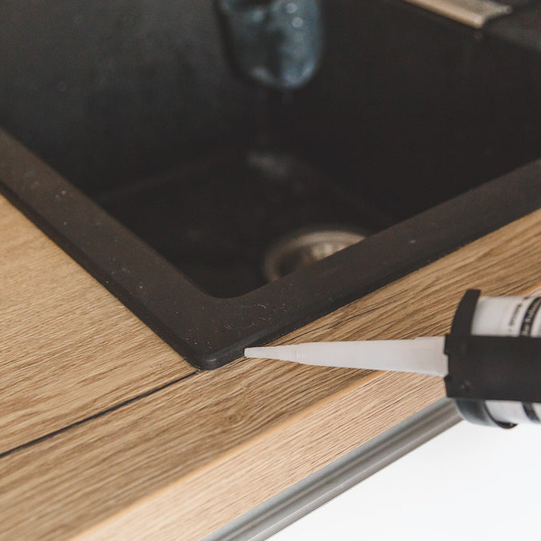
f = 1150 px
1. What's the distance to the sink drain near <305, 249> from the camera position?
908 mm
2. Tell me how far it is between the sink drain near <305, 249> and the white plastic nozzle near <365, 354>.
364 mm
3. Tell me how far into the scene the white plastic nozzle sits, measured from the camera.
549 mm
